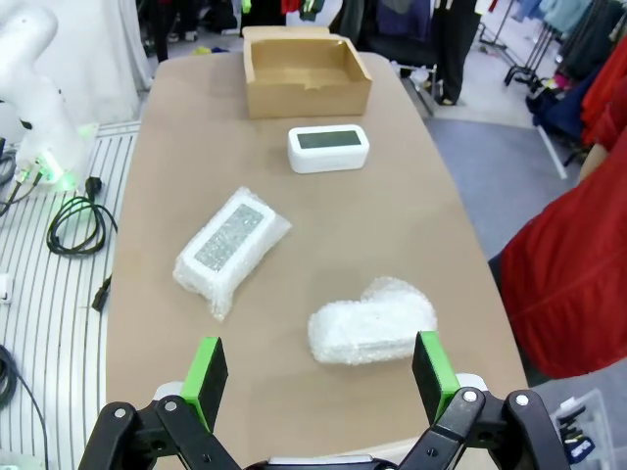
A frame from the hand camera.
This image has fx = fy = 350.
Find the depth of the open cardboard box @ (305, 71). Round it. The open cardboard box @ (305, 71) sits about 78 centimetres away.
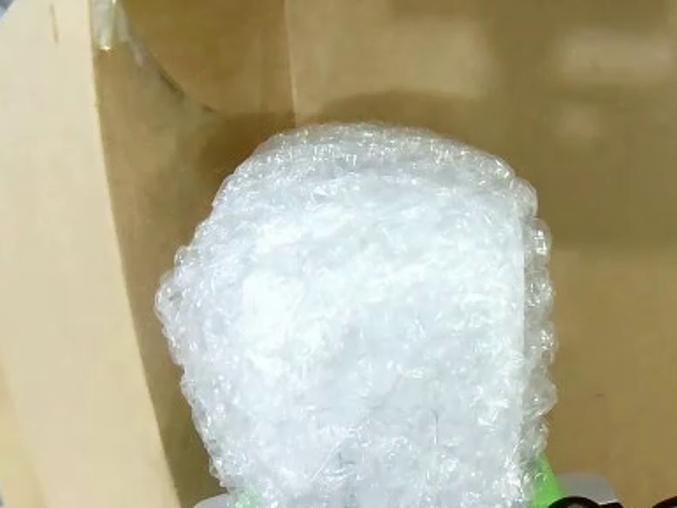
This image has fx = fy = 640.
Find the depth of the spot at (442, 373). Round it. The spot at (442, 373) sits about 10 centimetres away.
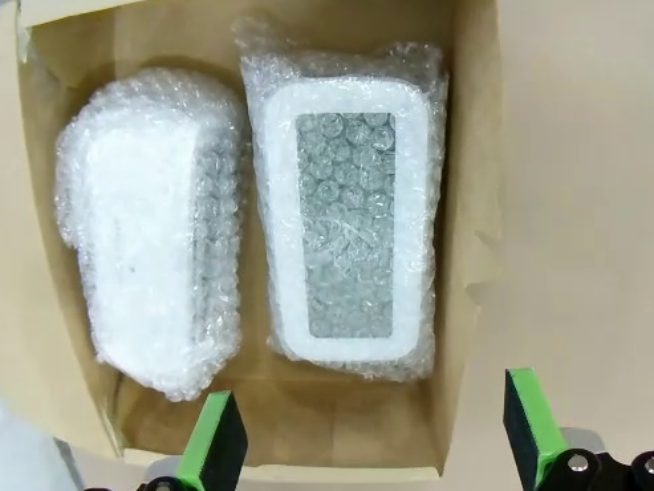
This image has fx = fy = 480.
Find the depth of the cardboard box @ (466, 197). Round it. The cardboard box @ (466, 197) sits about 19 centimetres away.
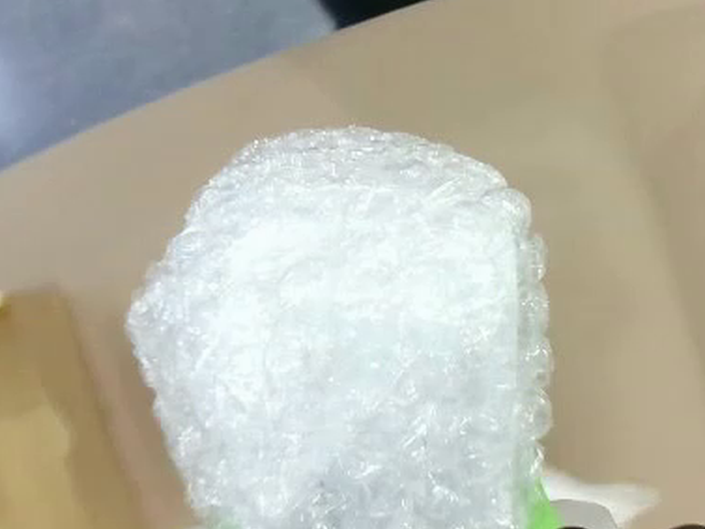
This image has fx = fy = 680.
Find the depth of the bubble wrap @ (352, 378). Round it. The bubble wrap @ (352, 378) sits about 10 centimetres away.
